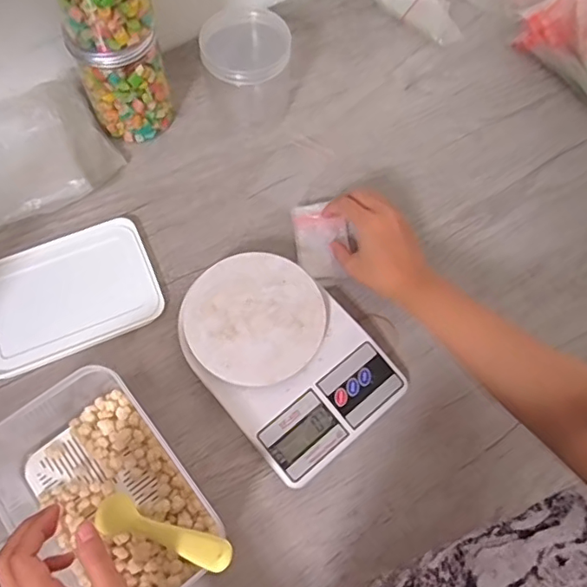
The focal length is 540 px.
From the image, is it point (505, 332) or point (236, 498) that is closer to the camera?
point (505, 332)

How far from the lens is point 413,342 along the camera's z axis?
0.546 metres

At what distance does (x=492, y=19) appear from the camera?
72.5 cm

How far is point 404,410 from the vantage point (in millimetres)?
516

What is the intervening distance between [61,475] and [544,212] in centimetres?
56.0

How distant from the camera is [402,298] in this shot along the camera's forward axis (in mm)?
495

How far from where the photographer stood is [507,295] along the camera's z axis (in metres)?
0.576

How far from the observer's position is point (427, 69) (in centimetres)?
70.0

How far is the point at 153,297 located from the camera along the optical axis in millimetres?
558

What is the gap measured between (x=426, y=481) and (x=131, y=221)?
1.317 feet

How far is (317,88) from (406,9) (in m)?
0.165

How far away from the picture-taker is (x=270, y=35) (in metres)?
0.609

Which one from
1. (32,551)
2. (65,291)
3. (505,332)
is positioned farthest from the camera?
(65,291)

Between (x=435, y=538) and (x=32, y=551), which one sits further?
(x=435, y=538)

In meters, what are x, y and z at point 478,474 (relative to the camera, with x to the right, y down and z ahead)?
(0.170, 0.168, 0.504)

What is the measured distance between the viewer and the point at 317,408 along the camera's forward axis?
50.2 centimetres

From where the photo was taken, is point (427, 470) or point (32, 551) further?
point (427, 470)

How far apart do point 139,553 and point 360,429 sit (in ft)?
0.720

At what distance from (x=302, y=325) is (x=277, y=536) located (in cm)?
19.0

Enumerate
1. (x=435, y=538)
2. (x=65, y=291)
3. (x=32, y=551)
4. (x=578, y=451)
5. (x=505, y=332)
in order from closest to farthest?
(x=32, y=551) → (x=578, y=451) → (x=505, y=332) → (x=435, y=538) → (x=65, y=291)

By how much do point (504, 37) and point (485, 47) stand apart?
1.27 inches

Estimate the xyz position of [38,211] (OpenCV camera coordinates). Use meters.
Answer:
(-0.266, -0.086, 0.562)

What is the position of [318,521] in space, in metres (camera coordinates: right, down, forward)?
(0.022, 0.203, 0.479)
